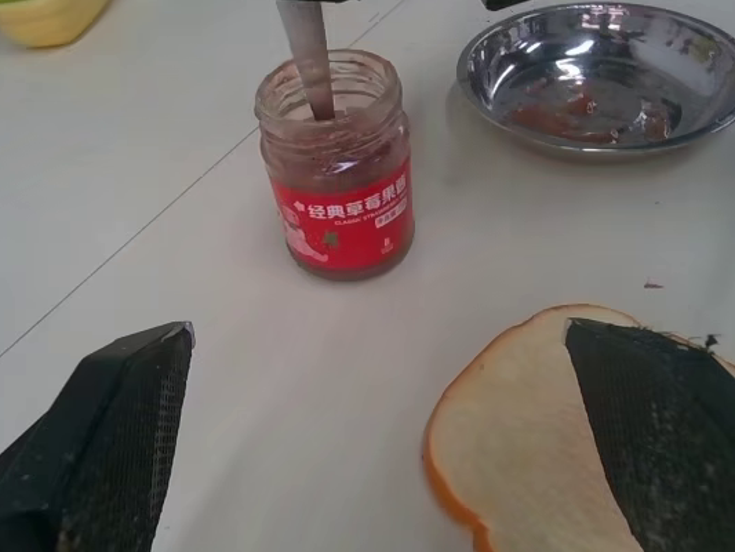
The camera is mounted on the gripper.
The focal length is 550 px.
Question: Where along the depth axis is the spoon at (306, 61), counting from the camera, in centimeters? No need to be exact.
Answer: 20 cm.

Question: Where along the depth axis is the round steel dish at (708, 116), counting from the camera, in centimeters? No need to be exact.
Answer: 27 cm.

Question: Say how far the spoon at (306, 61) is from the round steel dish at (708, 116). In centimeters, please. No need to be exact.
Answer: 21 cm.

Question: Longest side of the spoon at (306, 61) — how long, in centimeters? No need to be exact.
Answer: 4 cm.

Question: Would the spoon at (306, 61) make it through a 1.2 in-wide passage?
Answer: Yes.

